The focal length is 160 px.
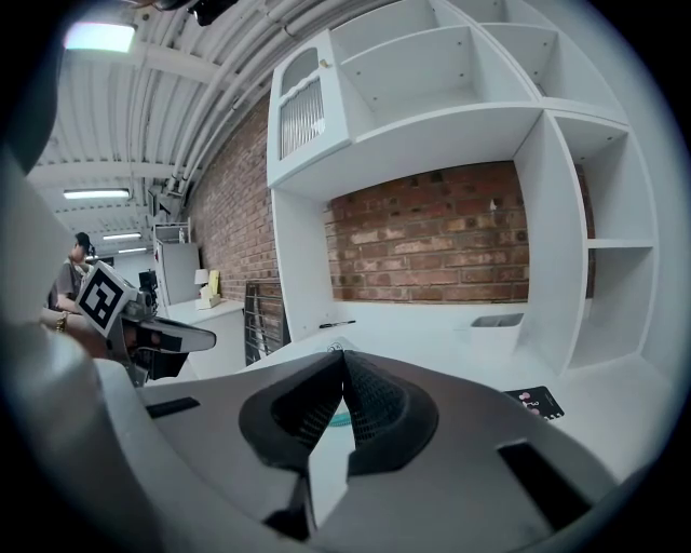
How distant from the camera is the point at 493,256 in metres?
0.42

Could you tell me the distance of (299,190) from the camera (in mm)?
513

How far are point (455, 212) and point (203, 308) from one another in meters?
1.78

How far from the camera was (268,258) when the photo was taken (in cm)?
101.6

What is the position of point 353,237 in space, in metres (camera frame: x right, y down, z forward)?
(0.036, -0.156, 0.681)

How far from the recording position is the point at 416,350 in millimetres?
386

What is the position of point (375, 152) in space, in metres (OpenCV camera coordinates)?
(0.074, -0.295, 0.341)

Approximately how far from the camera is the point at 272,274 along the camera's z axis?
101.1 cm

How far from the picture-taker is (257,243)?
41.77 inches

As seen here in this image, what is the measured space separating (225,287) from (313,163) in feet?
5.66

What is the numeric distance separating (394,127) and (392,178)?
248 mm

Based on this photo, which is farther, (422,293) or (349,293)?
(349,293)

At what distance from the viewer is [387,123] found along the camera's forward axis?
18.14 inches

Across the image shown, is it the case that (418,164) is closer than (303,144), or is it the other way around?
(303,144)

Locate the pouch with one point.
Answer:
(340, 418)

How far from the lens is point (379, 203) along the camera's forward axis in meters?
0.60

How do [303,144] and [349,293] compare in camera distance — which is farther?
[349,293]

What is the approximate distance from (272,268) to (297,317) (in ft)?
1.96
